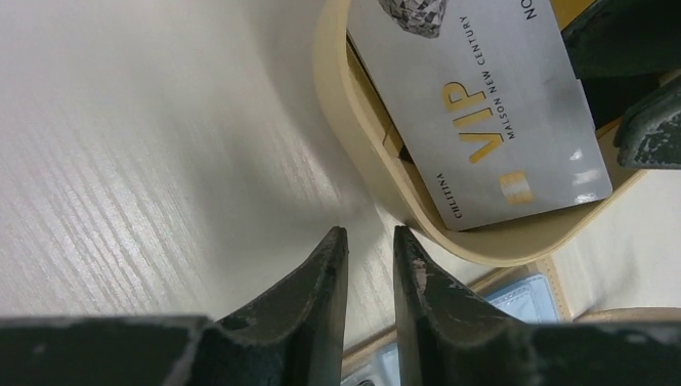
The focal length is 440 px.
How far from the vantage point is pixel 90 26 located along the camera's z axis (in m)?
0.129

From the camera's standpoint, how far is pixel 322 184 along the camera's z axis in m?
0.152

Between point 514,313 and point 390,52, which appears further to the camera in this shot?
point 514,313

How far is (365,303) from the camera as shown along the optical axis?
162 millimetres

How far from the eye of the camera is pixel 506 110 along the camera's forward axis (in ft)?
0.409

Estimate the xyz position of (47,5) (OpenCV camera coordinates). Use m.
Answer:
(-0.080, -0.052, 0.126)

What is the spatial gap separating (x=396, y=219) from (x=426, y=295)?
60mm

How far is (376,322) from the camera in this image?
0.164 meters

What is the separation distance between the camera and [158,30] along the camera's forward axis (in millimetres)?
134

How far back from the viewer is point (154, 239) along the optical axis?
0.463 feet

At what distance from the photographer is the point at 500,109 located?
0.125 m

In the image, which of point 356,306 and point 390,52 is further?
point 356,306

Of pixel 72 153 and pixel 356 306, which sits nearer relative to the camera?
pixel 72 153

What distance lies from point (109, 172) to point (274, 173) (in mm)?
48

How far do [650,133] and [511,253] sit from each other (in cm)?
5.5

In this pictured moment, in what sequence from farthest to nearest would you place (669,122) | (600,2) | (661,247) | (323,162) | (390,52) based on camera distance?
1. (661,247)
2. (323,162)
3. (390,52)
4. (600,2)
5. (669,122)

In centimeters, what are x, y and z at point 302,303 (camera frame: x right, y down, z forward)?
(-0.7, 2.1, 8.5)

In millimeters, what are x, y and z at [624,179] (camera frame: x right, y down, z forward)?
(90, -4, 132)

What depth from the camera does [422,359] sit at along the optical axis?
0.065 m

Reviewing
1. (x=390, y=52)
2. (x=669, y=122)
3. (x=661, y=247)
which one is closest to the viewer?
(x=669, y=122)

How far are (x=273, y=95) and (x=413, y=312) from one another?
90 millimetres

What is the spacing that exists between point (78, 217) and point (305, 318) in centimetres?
9.3
